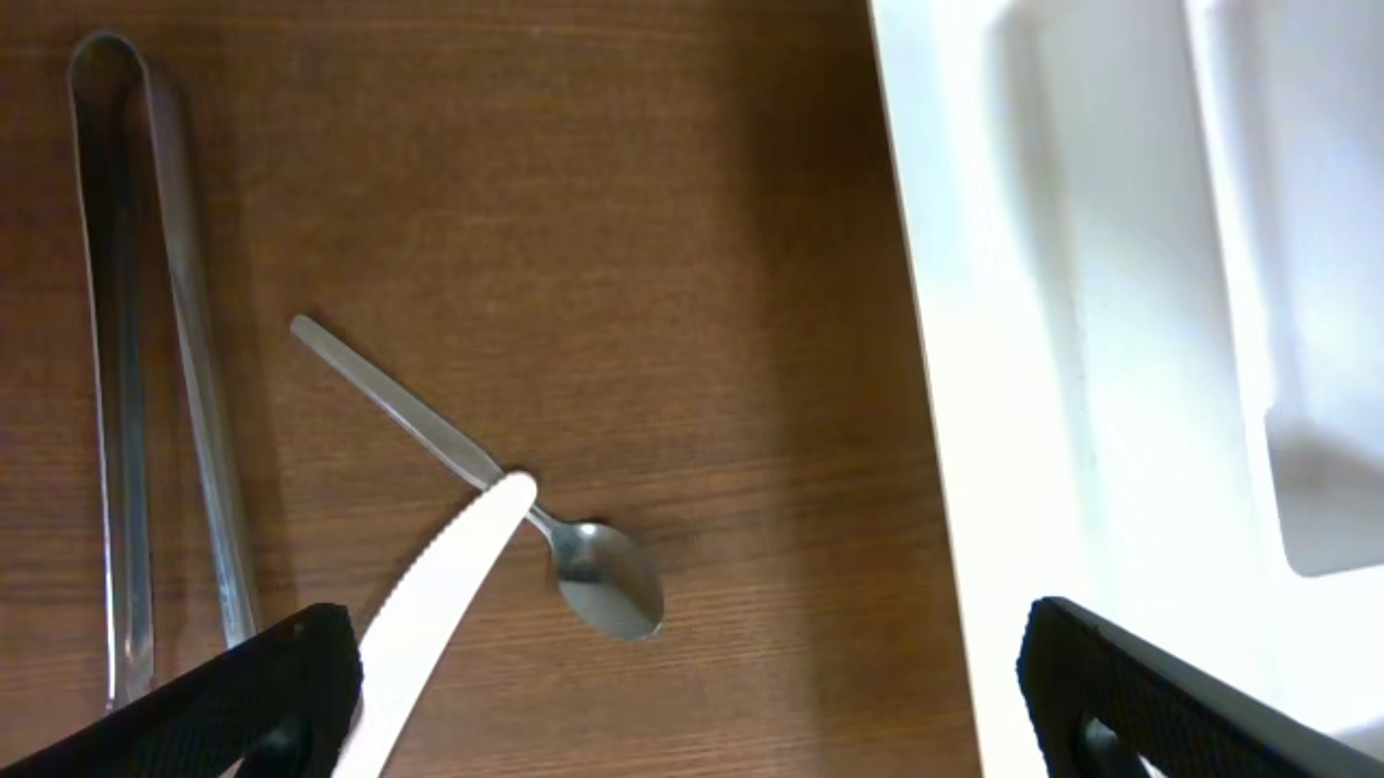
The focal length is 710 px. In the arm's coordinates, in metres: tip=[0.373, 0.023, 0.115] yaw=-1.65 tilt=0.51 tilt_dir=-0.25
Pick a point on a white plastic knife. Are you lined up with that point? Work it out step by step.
White plastic knife: pixel (411, 629)
Where the gripper would land: (652, 517)
Error right in the image ≈ -0.071 m
Error up in the image ≈ -0.033 m
Image right, in the arm's axes = (cos(yaw), sin(yaw)) = (cos(-1.65), sin(-1.65)) = (-0.079, -0.997)
Image up, in the arm's axes = (-sin(yaw), cos(yaw)) = (0.997, -0.079)
Move = error right · image right + error up · image up = -0.071 · (-0.079, -0.997) + (-0.033) · (0.997, -0.079) = (-0.027, 0.073) m
Goal = tip + move = (0.373, 0.023) + (-0.027, 0.073) = (0.346, 0.096) m
Length of the move = √((-0.027)² + 0.073²) = 0.078 m
Lined up (within 0.02 m)? 0.078 ≥ 0.02, so no
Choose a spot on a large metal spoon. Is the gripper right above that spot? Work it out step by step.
Large metal spoon: pixel (608, 575)
Where the gripper would land: (652, 517)
Error right in the image ≈ -0.013 m
Error up in the image ≈ -0.016 m
Image right, in the arm's axes = (cos(yaw), sin(yaw)) = (cos(-1.65), sin(-1.65)) = (-0.079, -0.997)
Image up, in the arm's axes = (-sin(yaw), cos(yaw)) = (0.997, -0.079)
Move = error right · image right + error up · image up = -0.013 · (-0.079, -0.997) + (-0.016) · (0.997, -0.079) = (-0.015, 0.014) m
Goal = tip + move = (0.373, 0.023) + (-0.015, 0.014) = (0.358, 0.037) m
Length of the move = √((-0.015)² + 0.014²) = 0.021 m
Lined up (within 0.02 m)? 0.021 ≥ 0.02, so no
